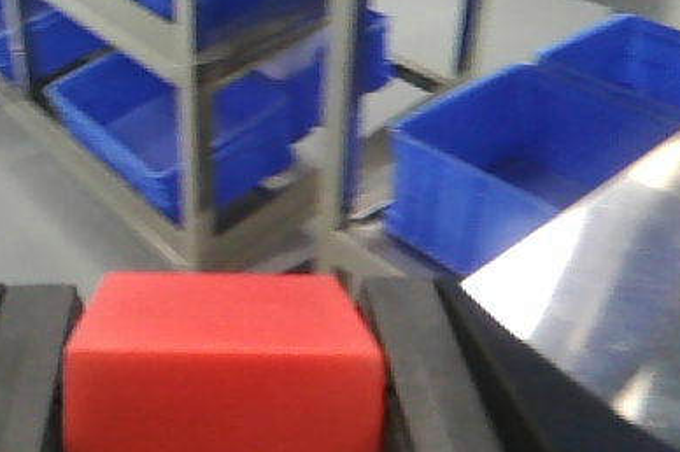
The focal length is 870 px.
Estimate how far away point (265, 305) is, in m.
0.102
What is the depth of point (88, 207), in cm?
201.1
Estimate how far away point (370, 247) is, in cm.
126.6
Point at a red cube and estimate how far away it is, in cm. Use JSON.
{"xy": [225, 391], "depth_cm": 9.0}
